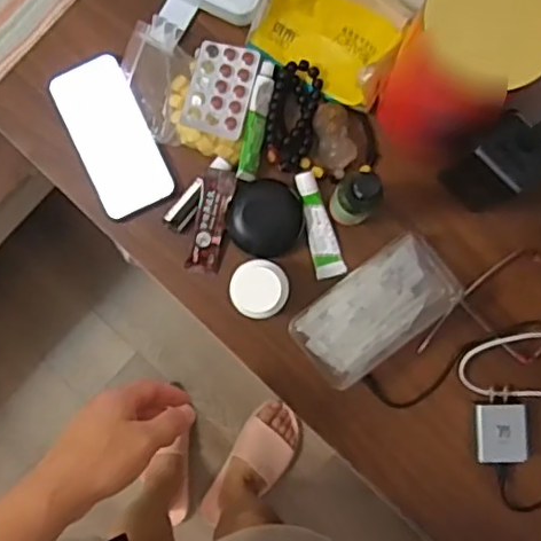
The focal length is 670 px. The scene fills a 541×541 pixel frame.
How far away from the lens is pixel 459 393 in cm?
63.6

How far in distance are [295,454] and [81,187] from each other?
2.390 feet

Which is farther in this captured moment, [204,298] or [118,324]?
[118,324]

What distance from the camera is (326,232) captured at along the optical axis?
63.9cm

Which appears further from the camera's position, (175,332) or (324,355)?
(175,332)

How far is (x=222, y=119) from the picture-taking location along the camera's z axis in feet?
2.012

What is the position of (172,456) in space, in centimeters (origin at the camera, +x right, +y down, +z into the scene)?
(-16.7, 31.7, 113.4)

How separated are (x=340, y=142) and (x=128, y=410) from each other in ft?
1.038

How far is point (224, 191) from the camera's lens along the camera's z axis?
2.054ft

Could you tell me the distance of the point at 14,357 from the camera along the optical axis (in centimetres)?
136.5

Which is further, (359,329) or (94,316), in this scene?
(94,316)

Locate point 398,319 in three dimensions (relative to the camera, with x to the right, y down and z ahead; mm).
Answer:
(113, 43, 597)

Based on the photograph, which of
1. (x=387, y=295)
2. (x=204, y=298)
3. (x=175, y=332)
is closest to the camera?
(x=387, y=295)

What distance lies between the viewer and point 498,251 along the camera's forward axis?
0.646 metres

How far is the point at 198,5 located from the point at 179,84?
82 mm

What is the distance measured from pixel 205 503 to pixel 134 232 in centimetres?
70.0

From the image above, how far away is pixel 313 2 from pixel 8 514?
48.5 centimetres

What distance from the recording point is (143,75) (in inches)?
24.80

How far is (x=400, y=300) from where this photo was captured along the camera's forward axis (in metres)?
0.598

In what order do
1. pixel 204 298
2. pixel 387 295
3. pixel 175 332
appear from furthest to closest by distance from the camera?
pixel 175 332 > pixel 204 298 > pixel 387 295

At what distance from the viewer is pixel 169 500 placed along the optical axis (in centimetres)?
108.8

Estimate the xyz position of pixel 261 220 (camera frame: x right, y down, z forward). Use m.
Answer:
(-0.008, -0.047, 0.633)

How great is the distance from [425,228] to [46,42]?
415mm
